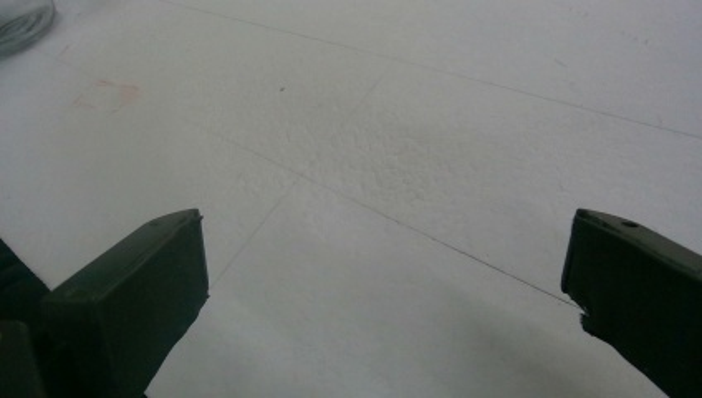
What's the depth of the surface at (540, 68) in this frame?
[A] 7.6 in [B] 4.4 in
A
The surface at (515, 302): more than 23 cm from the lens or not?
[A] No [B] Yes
A
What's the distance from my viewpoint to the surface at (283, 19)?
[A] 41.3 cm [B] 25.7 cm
B
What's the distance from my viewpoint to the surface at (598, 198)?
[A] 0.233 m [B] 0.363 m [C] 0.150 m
C
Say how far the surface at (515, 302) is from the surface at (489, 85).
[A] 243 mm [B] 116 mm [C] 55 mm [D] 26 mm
B
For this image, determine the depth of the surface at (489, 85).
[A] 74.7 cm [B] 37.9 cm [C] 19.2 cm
C
